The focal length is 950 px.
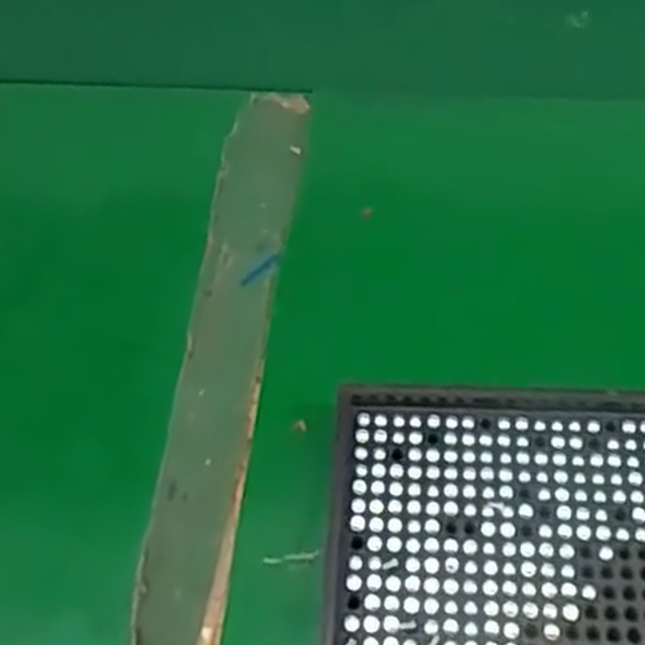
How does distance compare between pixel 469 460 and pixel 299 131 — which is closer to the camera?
pixel 469 460

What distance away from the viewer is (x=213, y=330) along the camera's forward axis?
0.371 m

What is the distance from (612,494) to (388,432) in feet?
0.247

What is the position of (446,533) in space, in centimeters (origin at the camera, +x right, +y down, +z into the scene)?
(4.0, 6.6, 31.2)

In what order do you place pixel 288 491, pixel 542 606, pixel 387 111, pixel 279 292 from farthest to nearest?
pixel 387 111, pixel 279 292, pixel 288 491, pixel 542 606

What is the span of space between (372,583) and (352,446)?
4.4 centimetres

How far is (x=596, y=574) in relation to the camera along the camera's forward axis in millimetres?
300

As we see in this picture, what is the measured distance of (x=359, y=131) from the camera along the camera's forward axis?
1.347ft

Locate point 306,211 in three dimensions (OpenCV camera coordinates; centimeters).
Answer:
(-0.6, -4.6, 39.4)

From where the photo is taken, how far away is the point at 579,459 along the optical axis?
12.57 inches

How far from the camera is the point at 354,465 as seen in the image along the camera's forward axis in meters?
0.325

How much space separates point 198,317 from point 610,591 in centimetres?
17.7

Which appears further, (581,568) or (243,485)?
(243,485)

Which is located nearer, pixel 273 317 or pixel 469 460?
pixel 469 460

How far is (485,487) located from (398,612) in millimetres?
48

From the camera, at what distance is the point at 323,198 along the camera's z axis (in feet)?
1.300

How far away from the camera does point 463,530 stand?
0.312 m

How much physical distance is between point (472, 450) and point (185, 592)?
10.4cm

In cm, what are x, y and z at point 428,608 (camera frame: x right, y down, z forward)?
(3.3, 8.6, 30.1)

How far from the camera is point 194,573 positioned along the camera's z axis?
326mm

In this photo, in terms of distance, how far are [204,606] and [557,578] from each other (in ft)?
0.370

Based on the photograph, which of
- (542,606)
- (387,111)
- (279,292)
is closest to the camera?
(542,606)

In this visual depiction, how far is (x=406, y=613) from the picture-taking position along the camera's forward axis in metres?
0.301
